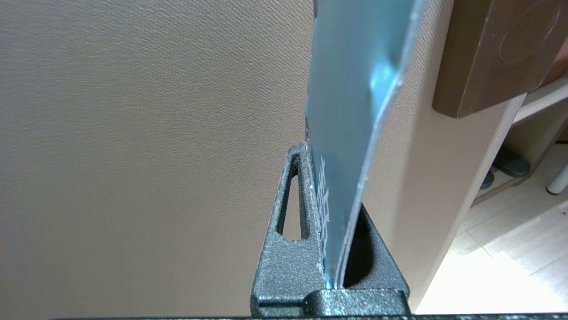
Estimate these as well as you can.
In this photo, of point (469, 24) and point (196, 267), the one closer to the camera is point (469, 24).
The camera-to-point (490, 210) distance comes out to 1024 millimetres.
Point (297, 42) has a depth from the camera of 144 millimetres.
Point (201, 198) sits 197 millimetres from the camera.
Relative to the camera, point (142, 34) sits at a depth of 120 millimetres.
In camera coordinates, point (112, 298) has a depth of 242 millimetres.
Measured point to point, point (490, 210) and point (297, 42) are 1166 millimetres apart.
